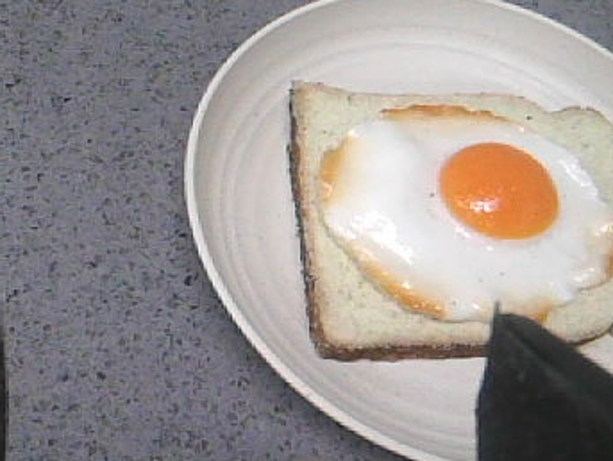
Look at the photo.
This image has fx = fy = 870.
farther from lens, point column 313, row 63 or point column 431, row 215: Point column 313, row 63
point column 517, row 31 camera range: 36 cm
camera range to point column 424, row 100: 34 cm
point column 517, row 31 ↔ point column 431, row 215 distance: 11 cm
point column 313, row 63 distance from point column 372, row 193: 7 cm
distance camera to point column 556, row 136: 34 cm
